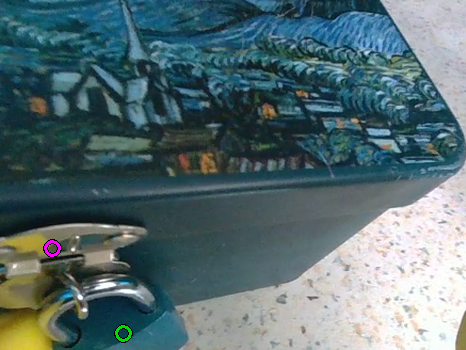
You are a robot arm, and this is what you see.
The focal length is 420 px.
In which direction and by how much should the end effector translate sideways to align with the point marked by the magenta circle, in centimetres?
Left 2.9 centimeters.

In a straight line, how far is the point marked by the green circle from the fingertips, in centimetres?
3.0 centimeters.

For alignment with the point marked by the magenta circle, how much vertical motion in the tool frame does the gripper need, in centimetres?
Up 3.7 centimeters.

